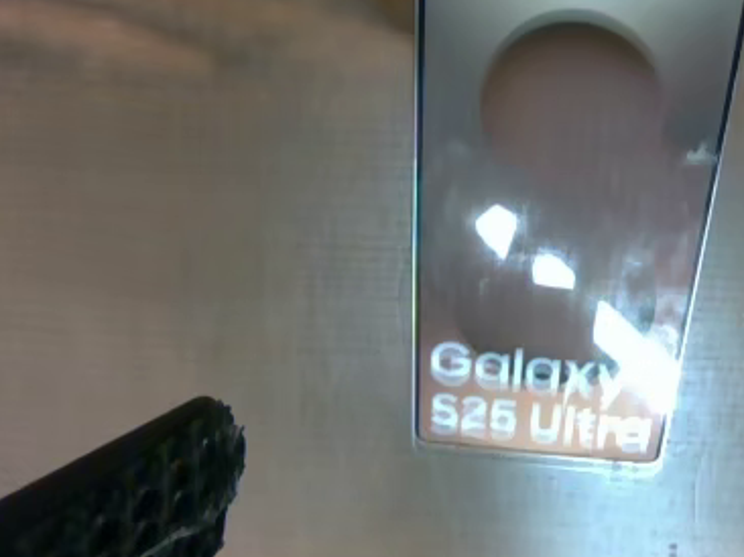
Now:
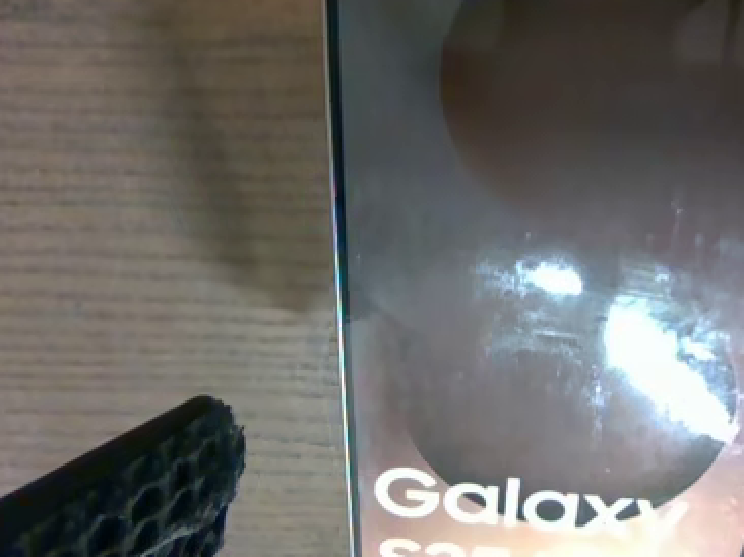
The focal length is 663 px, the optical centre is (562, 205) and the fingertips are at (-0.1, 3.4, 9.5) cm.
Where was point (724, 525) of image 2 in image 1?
[653, 383]
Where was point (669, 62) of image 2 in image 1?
[609, 102]
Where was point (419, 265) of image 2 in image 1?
[462, 215]
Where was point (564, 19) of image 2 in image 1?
[549, 76]
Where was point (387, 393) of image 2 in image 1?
[440, 296]
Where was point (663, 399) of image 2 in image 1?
[610, 300]
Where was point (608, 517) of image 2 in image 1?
[580, 375]
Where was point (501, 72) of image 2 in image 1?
[513, 104]
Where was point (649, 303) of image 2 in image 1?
[599, 243]
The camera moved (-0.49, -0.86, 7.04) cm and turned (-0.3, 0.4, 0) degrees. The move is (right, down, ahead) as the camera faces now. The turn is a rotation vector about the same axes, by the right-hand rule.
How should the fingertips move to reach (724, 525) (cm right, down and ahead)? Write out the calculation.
Match in image 1: (653, 383)
Lens distortion: small
Without the rotation = (653, 383) rotated by (0.3, -0.4, 0) degrees = (648, 379)
Disparity in y = 379 - 525 = -146 px
Pixels from centre = 379 - 205 = 174 px
Depth = (focal length * move down - pixels from centre * move ahead) / disparity = (663 * (-0.86) - 174 * 7.04) / (-146) = (-570.18 - 1224.96) / (-146) = -1795.14 / (-146) = 12.3 cm
Right of the camera = (x - centre x) * depth / focal length = (724 - 562) * 12.3 / 663 = 3.0 cm
Down from the camera = (y - centre y) * depth / focal length = (525 - 205) * 12.3 / 663 = 5.9 cm
From the fingertips = (right, down, depth) - fingertips = (3.0, 5.9, 12.3) - (-0.1, 3.4, 9.5) = (3.1, 2.5, 2.8) cm
Between the fingers? no
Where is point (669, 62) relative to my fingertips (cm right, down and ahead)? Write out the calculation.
Match in image 1: (609, 102)
Lens distortion: small
Without the rotation = (609, 102) rotated by (0.3, -0.4, 0) degrees = (604, 98)
Disparity in x = 604 - 669 = -65 px
Pixels from centre = 604 - 562 = 42 px
Depth = (focal length * move right - pixels from centre * move ahead) / disparity = (663 * (-0.49) - 42 * 7.04) / (-65) = (-324.87 - 295.68) / (-65) = -620.55 / (-65) = 9.5 cm
Right of the camera = (x - centre x) * depth / focal length = (669 - 562) * 9.5 / 663 = 1.5 cm
Down from the camera = (y - centre y) * depth / focal length = (62 - 205) * 9.5 / 663 = -2.0 cm
From the fingertips = (right, down, depth) - fingertips = (1.5, -2.0, 9.5) - (-0.1, 3.4, 9.5) = (1.6, -5.4, 0.0) cm
Between the fingers? no
